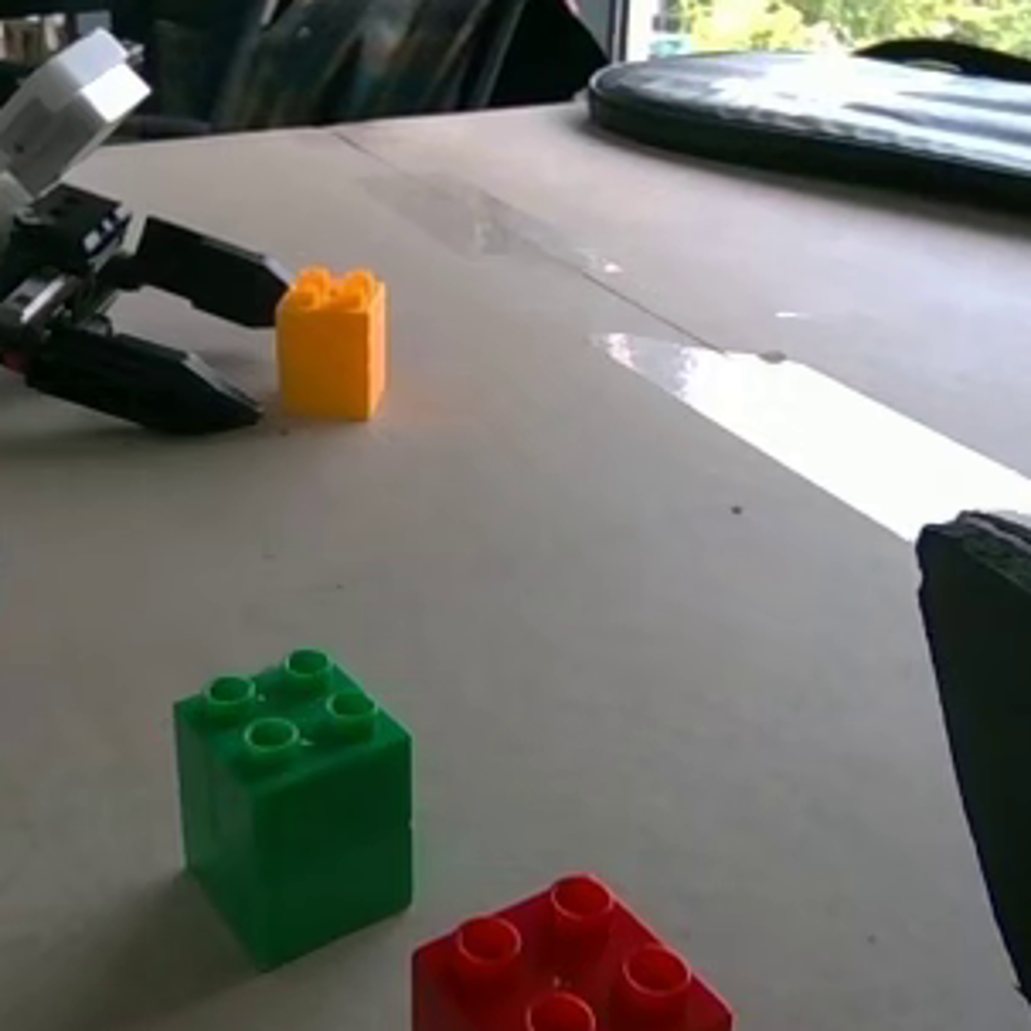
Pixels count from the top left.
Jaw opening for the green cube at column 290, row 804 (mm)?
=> 41
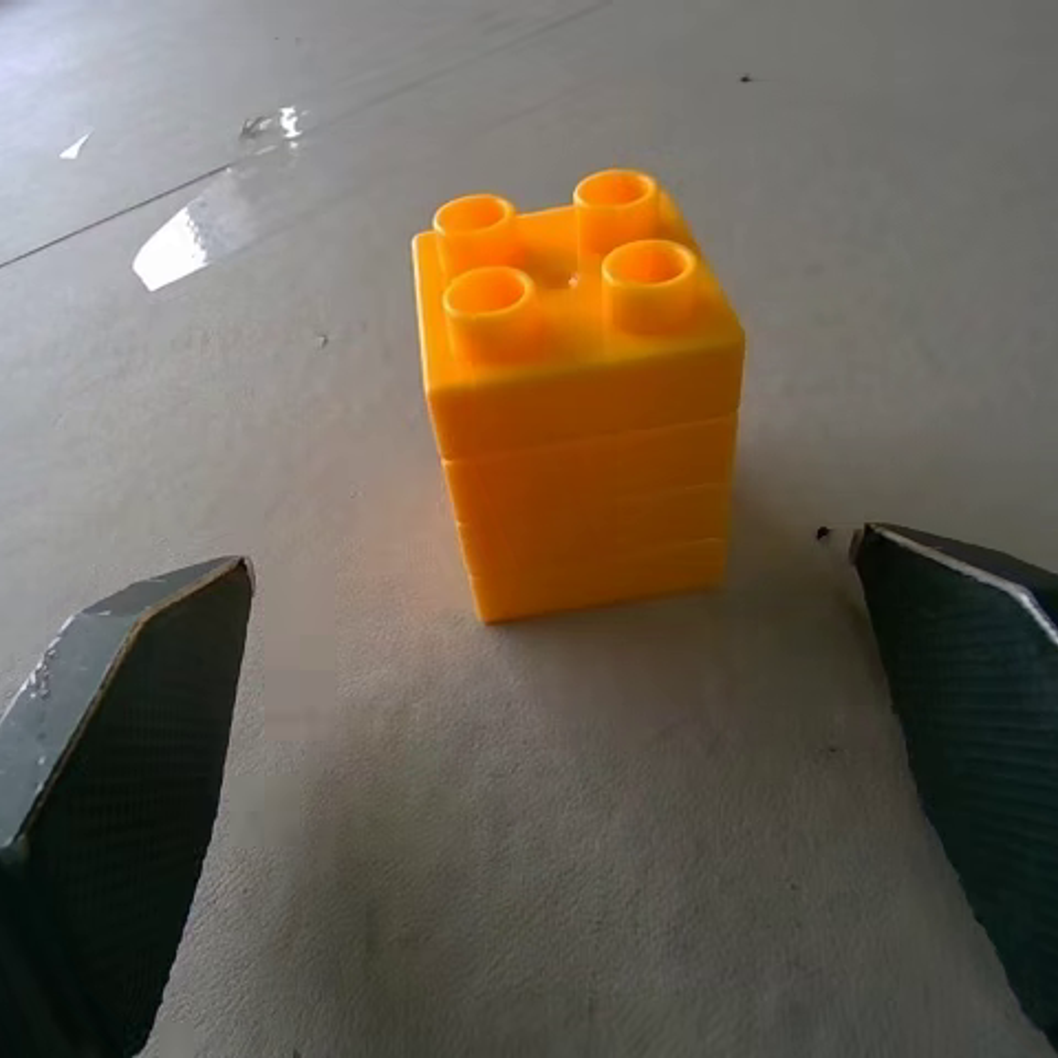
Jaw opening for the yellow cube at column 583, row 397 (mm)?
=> 32
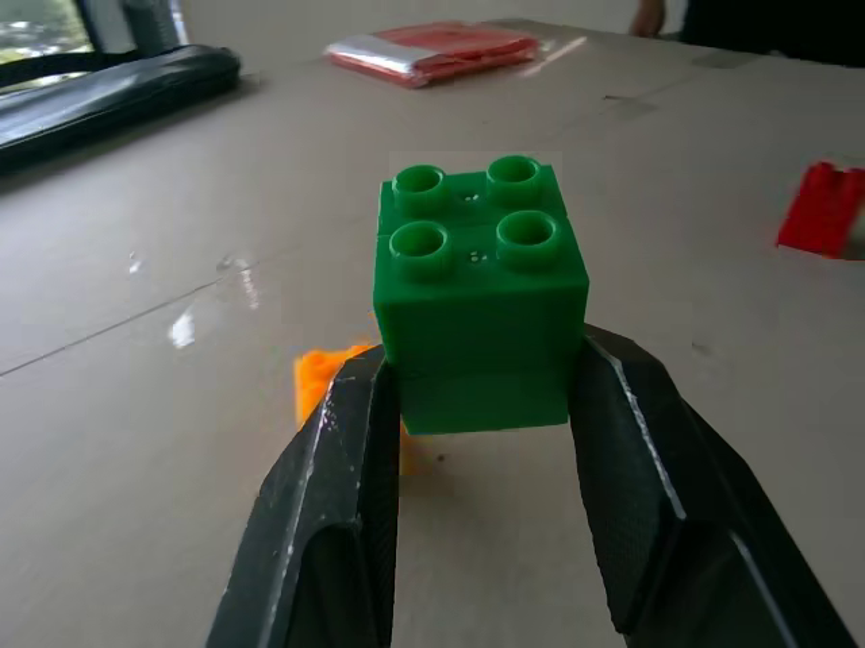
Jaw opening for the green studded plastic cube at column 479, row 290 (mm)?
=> 33
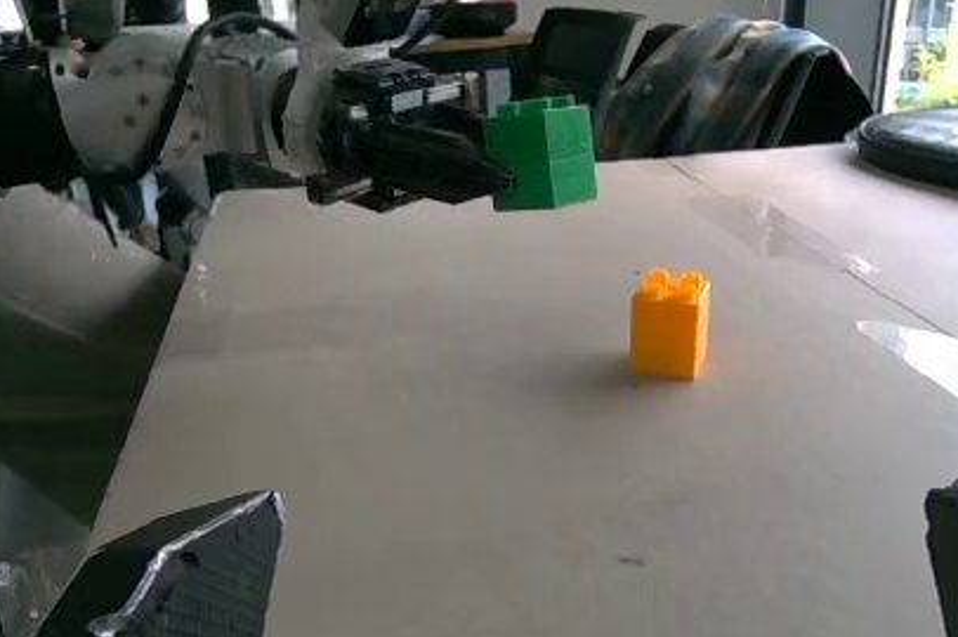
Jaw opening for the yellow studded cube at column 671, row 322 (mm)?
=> 34
